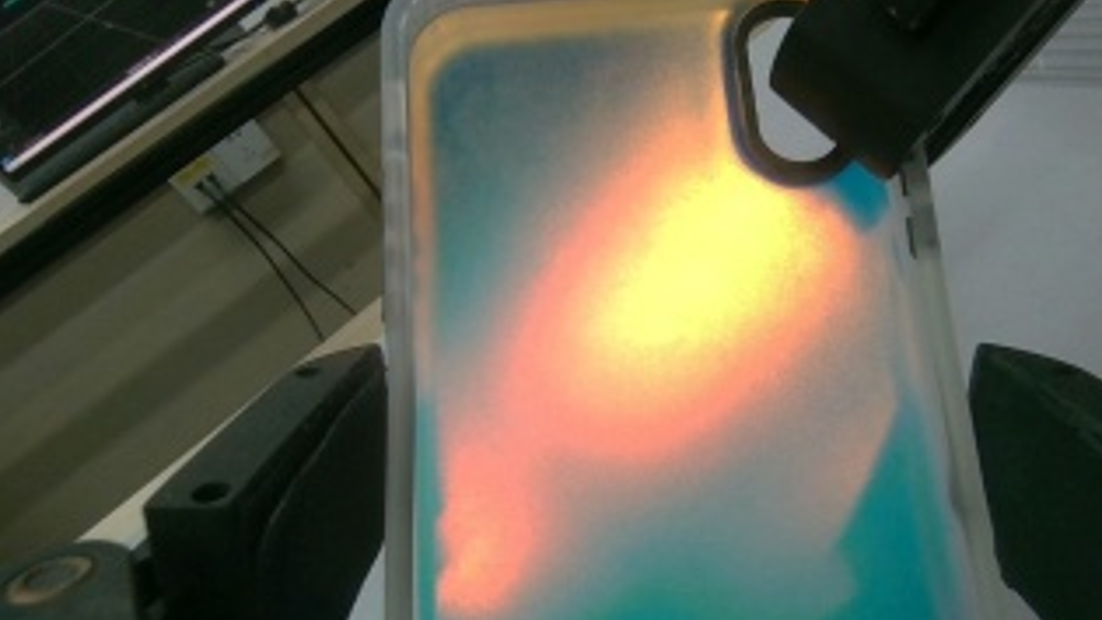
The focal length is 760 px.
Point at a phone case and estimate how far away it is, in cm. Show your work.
Pixel: (683, 397)
Edges: (386, 348), (953, 348)
Span in pixels = 953 - 386 = 567 px
Physical span ≈ 6.9 cm
Depth = focal length * physical span / span in pixels = 760 * 6.9 / 567 = 9.2 cm
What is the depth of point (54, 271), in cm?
118.3
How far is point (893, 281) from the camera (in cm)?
9.3
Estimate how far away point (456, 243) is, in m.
0.095
